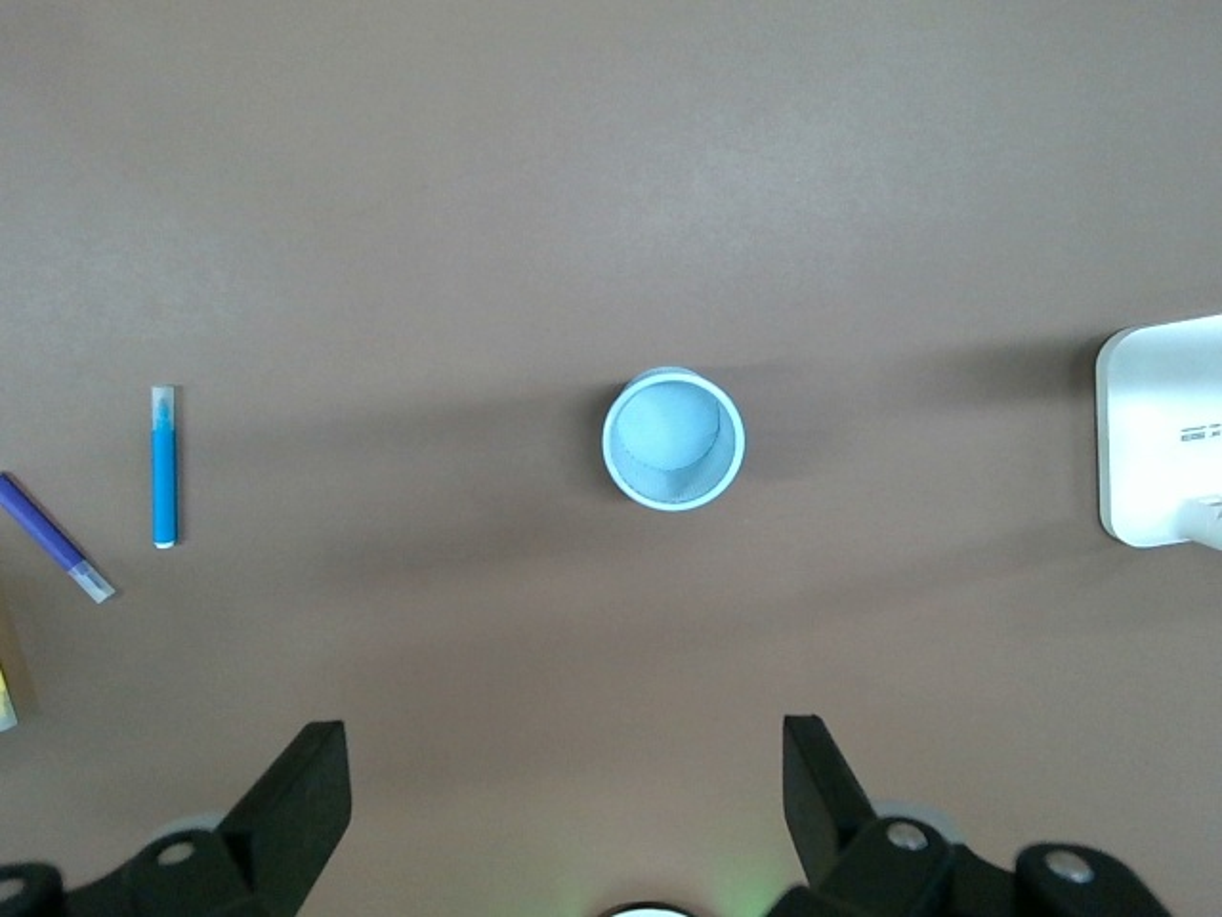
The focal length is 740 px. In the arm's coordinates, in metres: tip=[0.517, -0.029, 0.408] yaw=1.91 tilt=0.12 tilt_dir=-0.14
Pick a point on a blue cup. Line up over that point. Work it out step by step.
Blue cup: at (673, 440)
Spot straight below the gripper: (626, 419)
Offset right in the image ≈ 0.035 m
Offset up in the image ≈ -0.017 m
Image right, in the arm's axes = (cos(yaw), sin(yaw)) = (cos(1.91), sin(1.91)) = (-0.333, 0.943)
Image up, in the arm's axes = (-sin(yaw), cos(yaw)) = (-0.943, -0.333)
Move = offset right × image right + offset up × image up = 0.035 × (-0.333, 0.943) + (-0.017) × (-0.943, -0.333) = (0.004, 0.039) m
Goal = tip + move = (0.517, -0.029) + (0.004, 0.039) = (0.521, 0.010) m
Length of the move = √(0.004² + 0.039²) = 0.039 m
Already lined up (within 0.02 m)? 0.039 ≥ 0.02, so no
